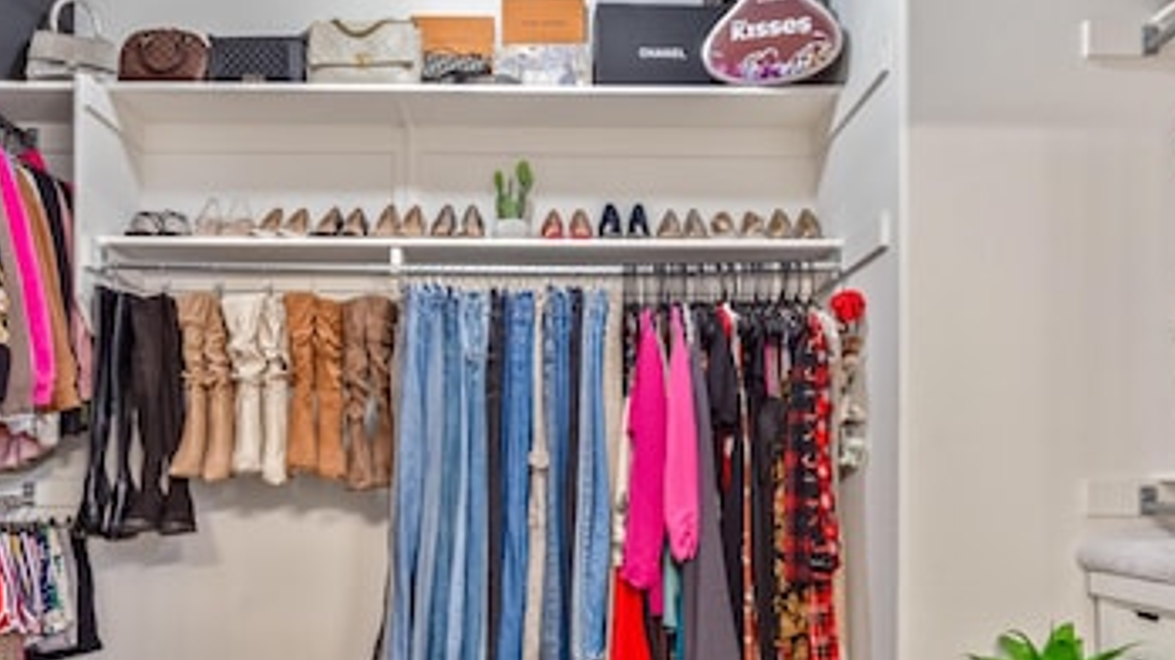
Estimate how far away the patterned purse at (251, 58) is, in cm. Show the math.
Opposite edges: (207, 58), (307, 58)
Real span ≈ 27.1 cm
Apparent span = 307 − 207 = 100 px
Focal length ≈ 1100 px
Depth = focal length × real span ÷ apparent span = 1100 × 27.1 ÷ 100 = 298.1 cm
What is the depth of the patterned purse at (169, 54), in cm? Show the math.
Opposite edges: (118, 53), (210, 53)
Real span ≈ 24.5 cm
Apparent span = 210 − 118 = 92 px
Depth = focal length × real span ÷ apparent span = 1100 × 24.5 ÷ 92 = 292.9 cm
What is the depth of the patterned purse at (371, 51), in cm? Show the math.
Opposite edges: (306, 50), (422, 51)
Real span ≈ 30.6 cm
Apparent span = √((422 − 306)² + (51 − 50)²) = 116 px
Depth = focal length × real span ÷ apparent span = 1100 × 30.6 ÷ 116 = 290.2 cm
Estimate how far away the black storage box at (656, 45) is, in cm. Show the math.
Opposite edges: (593, 10), (722, 12)
Real span ≈ 34.1 cm
Apparent span = √((722 − 593)² + (12 − 10)²) = 129 px
Depth = focal length × real span ÷ apparent span = 1100 × 34.1 ÷ 129 = 290.8 cm
